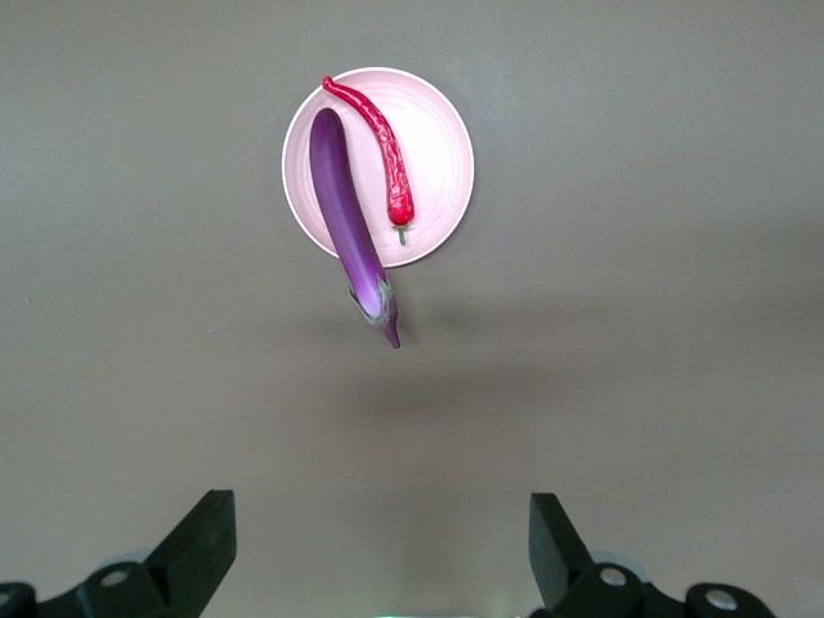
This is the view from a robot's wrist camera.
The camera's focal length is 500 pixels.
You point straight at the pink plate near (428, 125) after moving 0.022 metres to the right and 0.226 metres up.
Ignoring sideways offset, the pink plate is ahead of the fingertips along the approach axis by 0.372 metres.
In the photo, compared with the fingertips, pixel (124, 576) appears lower.
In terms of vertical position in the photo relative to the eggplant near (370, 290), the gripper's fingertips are further down.
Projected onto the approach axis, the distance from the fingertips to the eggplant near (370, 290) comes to 0.336 metres.
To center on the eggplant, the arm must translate left.
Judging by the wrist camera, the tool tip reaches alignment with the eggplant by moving up.
